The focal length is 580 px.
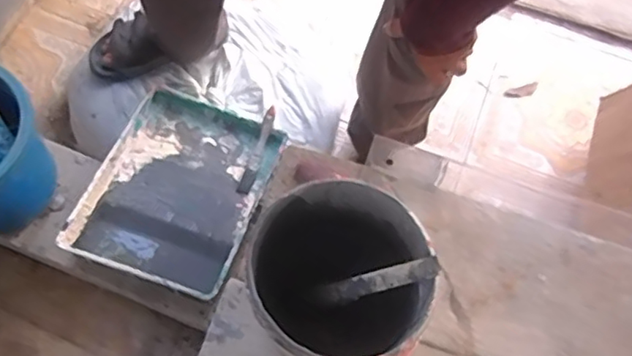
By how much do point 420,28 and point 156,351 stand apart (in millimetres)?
774

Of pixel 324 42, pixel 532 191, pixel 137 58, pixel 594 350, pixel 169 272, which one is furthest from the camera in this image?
pixel 324 42

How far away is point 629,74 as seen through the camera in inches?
54.11

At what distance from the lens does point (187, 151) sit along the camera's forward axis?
43.46 inches

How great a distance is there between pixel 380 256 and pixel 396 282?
185mm

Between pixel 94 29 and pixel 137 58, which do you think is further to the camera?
pixel 94 29

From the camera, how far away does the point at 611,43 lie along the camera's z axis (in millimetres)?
1397

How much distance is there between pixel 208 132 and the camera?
1.121 metres

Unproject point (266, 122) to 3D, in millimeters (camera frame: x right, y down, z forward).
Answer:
(-95, -106, 1113)

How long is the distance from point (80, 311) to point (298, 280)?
1.817ft

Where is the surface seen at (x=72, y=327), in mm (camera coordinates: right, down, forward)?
(-456, 278, 1083)

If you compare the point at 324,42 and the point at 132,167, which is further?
the point at 324,42

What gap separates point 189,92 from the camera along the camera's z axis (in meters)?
1.137

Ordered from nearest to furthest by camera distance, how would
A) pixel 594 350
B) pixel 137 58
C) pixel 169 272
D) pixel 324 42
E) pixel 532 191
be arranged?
pixel 594 350 → pixel 169 272 → pixel 137 58 → pixel 532 191 → pixel 324 42

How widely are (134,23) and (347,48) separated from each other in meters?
0.491

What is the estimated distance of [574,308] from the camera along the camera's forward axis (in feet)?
2.385

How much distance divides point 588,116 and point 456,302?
802 mm

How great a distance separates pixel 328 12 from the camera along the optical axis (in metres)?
1.410

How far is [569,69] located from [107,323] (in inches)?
45.25

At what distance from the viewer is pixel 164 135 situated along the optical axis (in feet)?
3.620

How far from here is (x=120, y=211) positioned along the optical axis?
3.375ft

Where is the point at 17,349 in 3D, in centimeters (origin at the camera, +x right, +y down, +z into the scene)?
(-54.2, 31.0, 105.2)

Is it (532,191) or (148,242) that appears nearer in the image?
(148,242)
